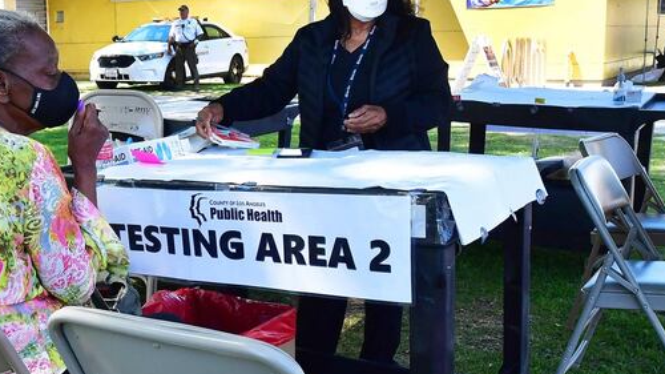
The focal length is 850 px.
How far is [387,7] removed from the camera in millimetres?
3182

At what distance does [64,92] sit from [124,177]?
1.42 ft

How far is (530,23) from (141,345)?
19.1m

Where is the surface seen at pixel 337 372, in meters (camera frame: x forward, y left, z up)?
(3.17, -0.01, -0.68)

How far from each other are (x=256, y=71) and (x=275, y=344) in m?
19.7

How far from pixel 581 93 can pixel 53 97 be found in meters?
4.87

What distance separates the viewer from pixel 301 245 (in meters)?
2.12

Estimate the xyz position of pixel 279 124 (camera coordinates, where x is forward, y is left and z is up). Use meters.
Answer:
(5.43, 0.34, 0.40)

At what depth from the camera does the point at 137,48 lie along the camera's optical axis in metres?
17.8

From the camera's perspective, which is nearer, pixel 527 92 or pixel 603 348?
pixel 603 348

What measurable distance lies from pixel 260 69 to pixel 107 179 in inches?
780

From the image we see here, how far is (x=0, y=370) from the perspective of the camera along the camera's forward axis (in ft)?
5.51

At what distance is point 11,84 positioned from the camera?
1913 millimetres

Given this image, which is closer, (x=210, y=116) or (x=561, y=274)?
(x=210, y=116)

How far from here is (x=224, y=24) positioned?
22.6 metres

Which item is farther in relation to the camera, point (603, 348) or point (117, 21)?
point (117, 21)

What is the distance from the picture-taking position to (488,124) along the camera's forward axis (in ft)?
20.1

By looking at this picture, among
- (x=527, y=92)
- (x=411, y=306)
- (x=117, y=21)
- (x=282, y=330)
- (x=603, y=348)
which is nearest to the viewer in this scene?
(x=411, y=306)

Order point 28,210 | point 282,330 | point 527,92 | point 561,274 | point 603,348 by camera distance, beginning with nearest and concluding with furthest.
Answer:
point 28,210 → point 282,330 → point 603,348 → point 561,274 → point 527,92

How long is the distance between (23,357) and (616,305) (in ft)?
7.26

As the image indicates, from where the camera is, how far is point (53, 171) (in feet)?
6.00

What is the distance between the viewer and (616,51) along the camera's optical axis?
67.3 feet

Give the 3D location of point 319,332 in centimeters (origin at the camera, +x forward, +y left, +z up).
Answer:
(335, 5, -56)
